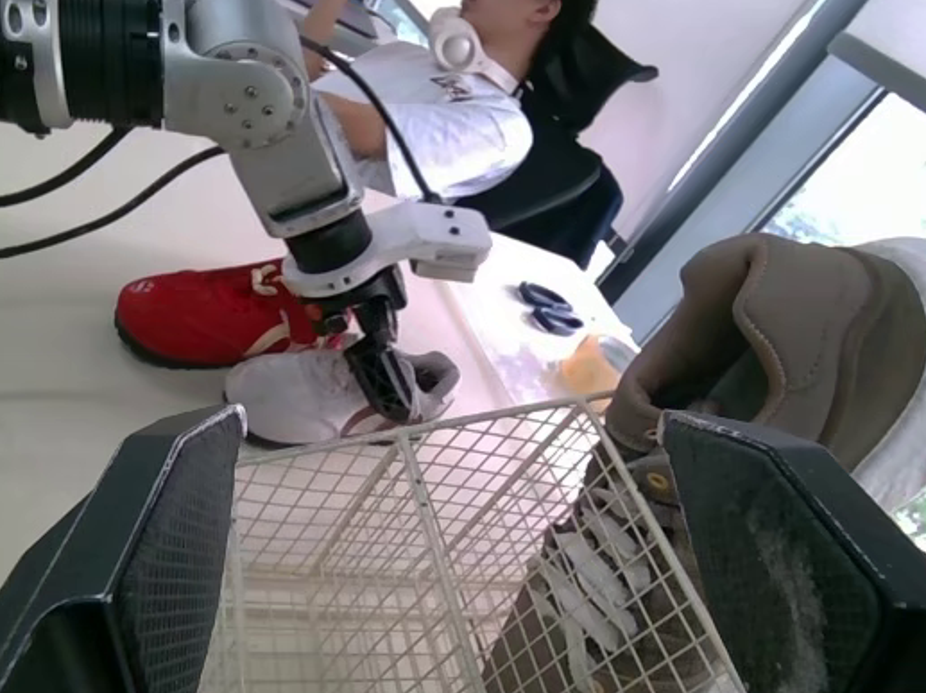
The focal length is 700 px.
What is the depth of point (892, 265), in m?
0.245
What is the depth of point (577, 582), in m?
0.281
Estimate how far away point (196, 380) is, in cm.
45.2
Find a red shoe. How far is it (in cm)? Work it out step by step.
Position in the image: (192, 319)
Edge pixels: (215, 271), (230, 363)
Apparent size = √((230 − 215)² + (363 − 271)²) = 93 px
Actual size ≈ 6.1 cm
Depth = focal length × actual size ÷ apparent size = 700 × 6.1 ÷ 93 = 45.9 cm
